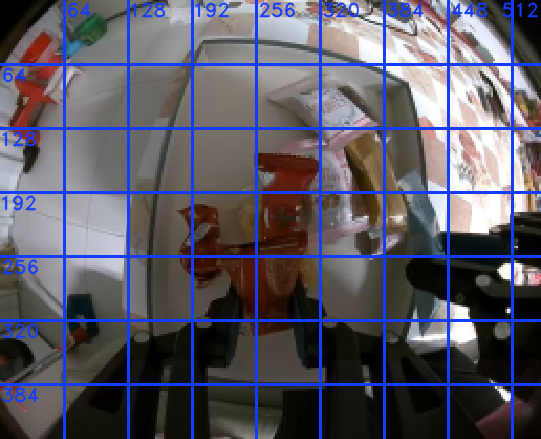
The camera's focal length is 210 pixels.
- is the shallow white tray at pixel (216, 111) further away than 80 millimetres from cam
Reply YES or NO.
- YES
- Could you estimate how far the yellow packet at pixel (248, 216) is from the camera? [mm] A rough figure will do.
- about 146 millimetres
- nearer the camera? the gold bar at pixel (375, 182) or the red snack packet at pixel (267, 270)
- the red snack packet
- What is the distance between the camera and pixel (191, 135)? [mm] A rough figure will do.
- about 160 millimetres
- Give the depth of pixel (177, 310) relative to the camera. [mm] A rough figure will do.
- about 159 millimetres
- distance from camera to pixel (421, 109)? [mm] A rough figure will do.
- about 176 millimetres
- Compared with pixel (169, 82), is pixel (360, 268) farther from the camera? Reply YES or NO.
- NO
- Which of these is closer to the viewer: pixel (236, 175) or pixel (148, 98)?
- pixel (236, 175)
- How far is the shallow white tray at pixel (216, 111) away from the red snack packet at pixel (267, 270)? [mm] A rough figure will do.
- about 147 millimetres
